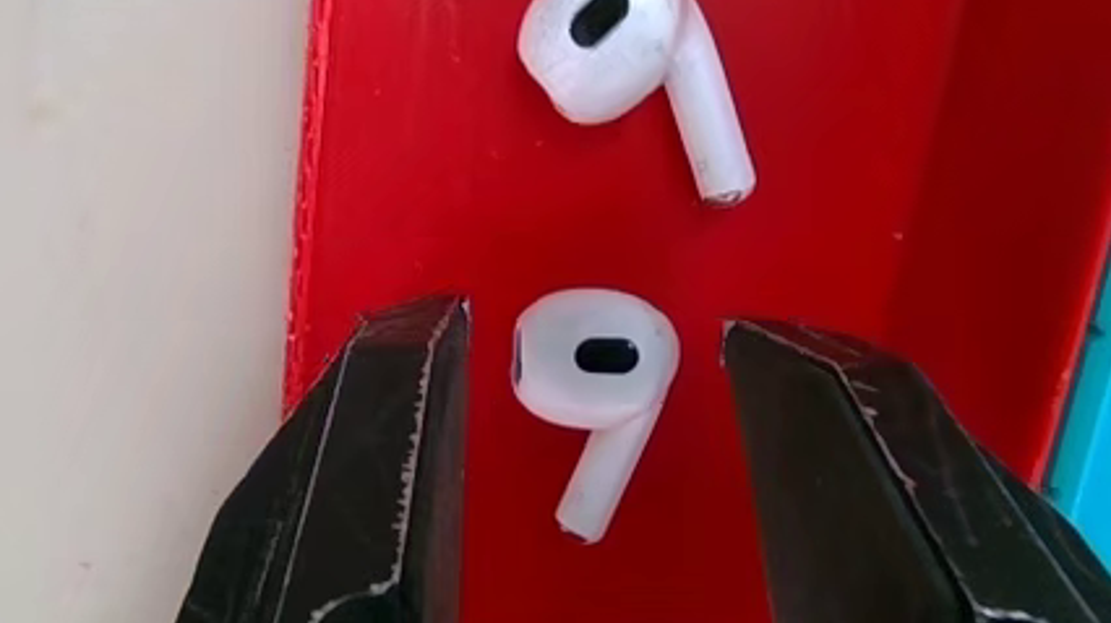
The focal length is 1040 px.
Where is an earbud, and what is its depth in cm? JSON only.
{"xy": [616, 29], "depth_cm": 10.0}
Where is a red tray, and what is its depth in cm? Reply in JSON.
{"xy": [940, 6], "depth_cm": 11.5}
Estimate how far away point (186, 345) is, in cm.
11.7
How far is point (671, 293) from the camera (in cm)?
12.0
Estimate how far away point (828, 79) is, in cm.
11.5
